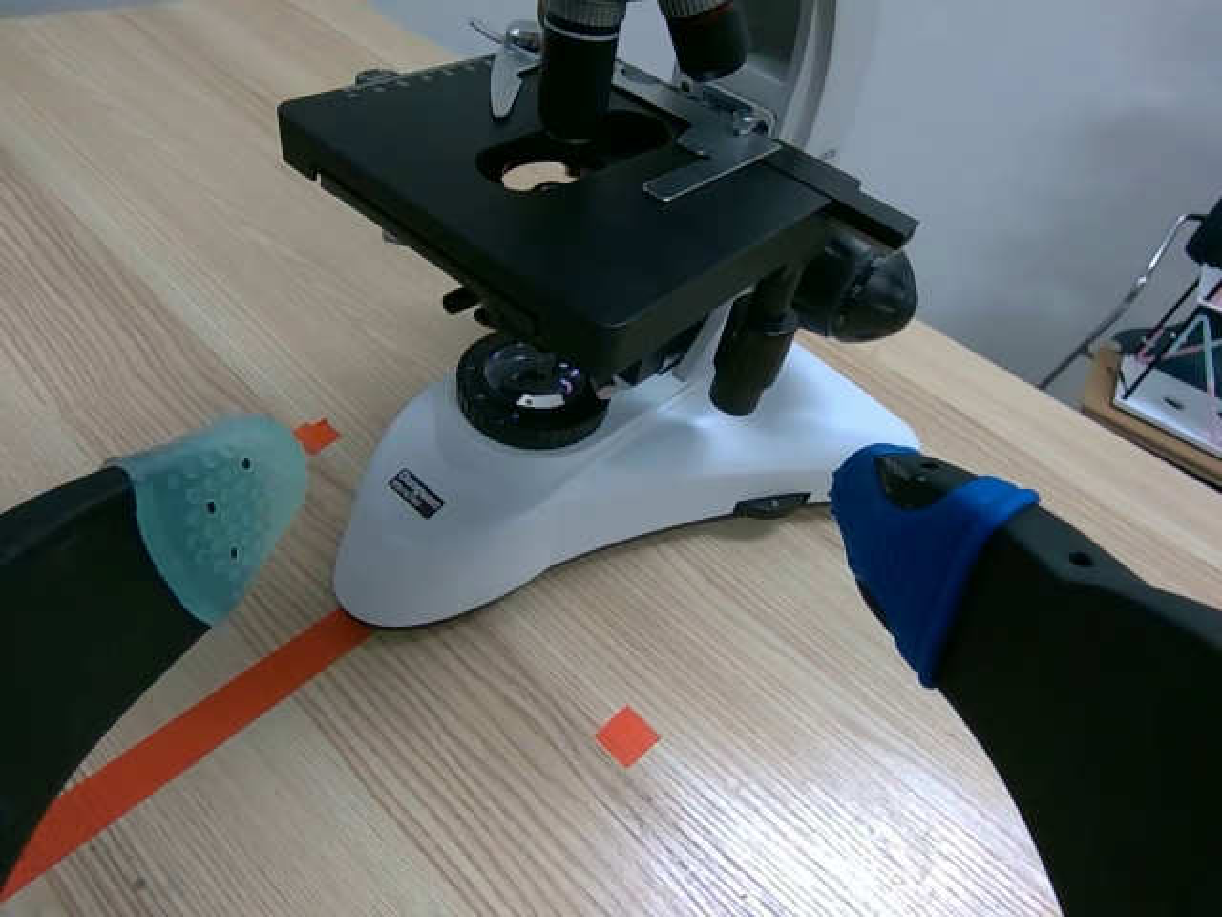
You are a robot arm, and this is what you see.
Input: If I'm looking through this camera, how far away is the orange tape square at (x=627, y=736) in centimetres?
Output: 30.1
